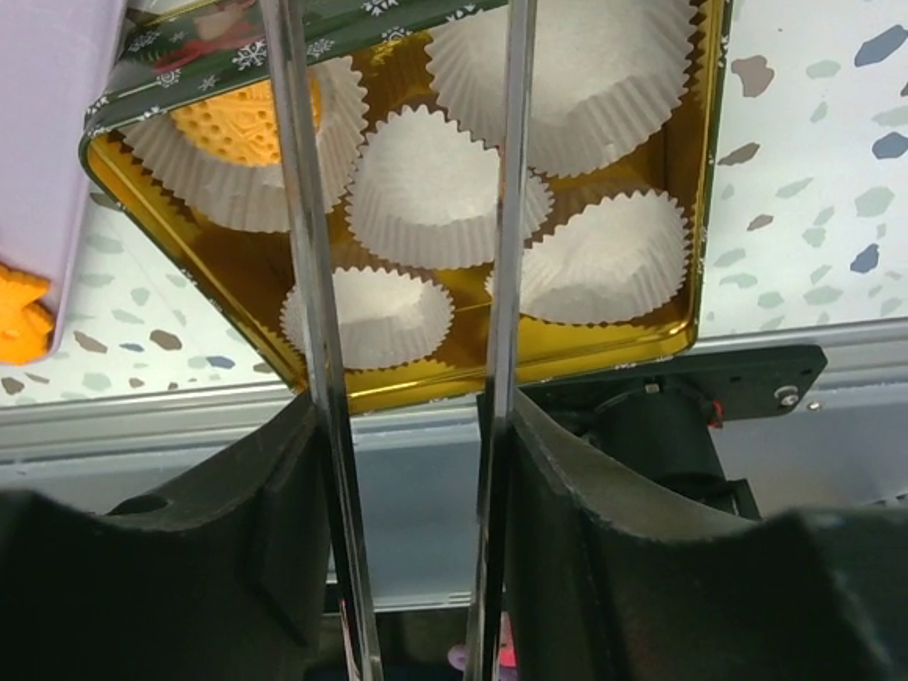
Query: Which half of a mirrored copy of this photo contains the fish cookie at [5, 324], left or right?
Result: Right
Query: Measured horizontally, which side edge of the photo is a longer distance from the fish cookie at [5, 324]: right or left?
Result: Right
